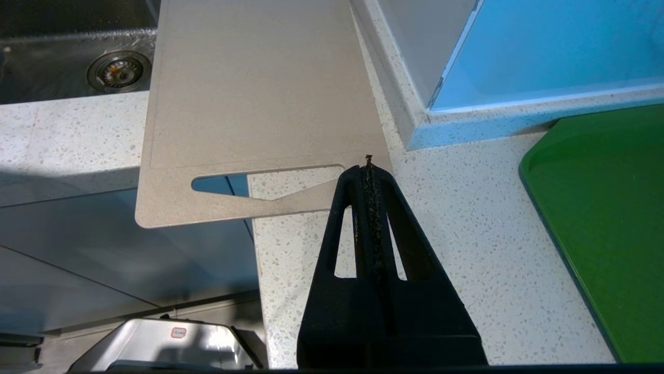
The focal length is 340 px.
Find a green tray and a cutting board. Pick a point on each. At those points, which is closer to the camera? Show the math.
Green tray: at (607, 229), depth: about 31.3 cm
Cutting board: at (259, 93), depth: about 35.4 cm
Depths: 31.3 < 35.4
Answer: green tray
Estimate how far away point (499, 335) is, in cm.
25.8
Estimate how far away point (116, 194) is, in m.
0.357
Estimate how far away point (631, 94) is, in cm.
34.7
